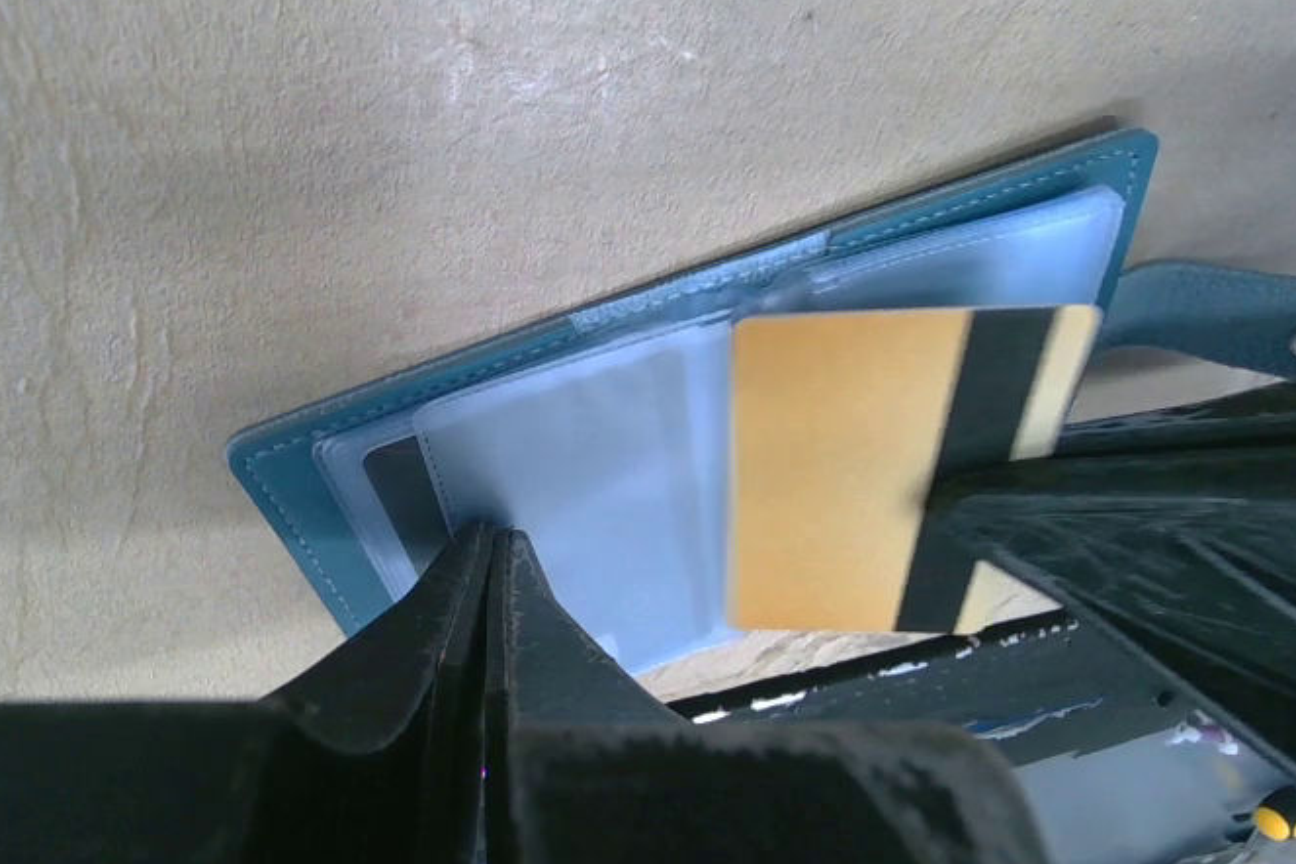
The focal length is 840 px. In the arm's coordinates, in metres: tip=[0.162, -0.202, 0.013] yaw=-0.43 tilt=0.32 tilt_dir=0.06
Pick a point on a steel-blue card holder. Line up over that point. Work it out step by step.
Steel-blue card holder: at (1107, 161)
Spot straight below the gripper: (479, 505)
Offset right in the image ≈ 0.108 m
Offset up in the image ≈ 0.058 m
Image right, in the arm's axes = (cos(yaw), sin(yaw)) = (cos(-0.43), sin(-0.43)) = (0.909, -0.417)
Image up, in the arm's axes = (-sin(yaw), cos(yaw)) = (0.417, 0.909)
Move = offset right * image right + offset up * image up = 0.108 * (0.909, -0.417) + 0.058 * (0.417, 0.909) = (0.122, 0.008) m
Target = tip + move = (0.162, -0.202) + (0.122, 0.008) = (0.284, -0.194) m
Length of the move = sqrt(0.122^2 + 0.008^2) = 0.122 m
Lined up already (within 0.02 m)? 0.122 >= 0.02, so no
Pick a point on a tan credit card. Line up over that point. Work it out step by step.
Tan credit card: at (884, 397)
Spot straight below the gripper: (479, 505)
Offset right in the image ≈ 0.067 m
Offset up in the image ≈ 0.025 m
Image right, in the arm's axes = (cos(yaw), sin(yaw)) = (cos(-0.43), sin(-0.43)) = (0.909, -0.417)
Image up, in the arm's axes = (-sin(yaw), cos(yaw)) = (0.417, 0.909)
Move = offset right * image right + offset up * image up = 0.067 * (0.909, -0.417) + 0.025 * (0.417, 0.909) = (0.071, -0.005) m
Target = tip + move = (0.162, -0.202) + (0.071, -0.005) = (0.233, -0.207) m
Length of the move = sqrt(0.071^2 + (-0.005)^2) = 0.071 m
Lined up already (within 0.02 m)? 0.071 >= 0.02, so no
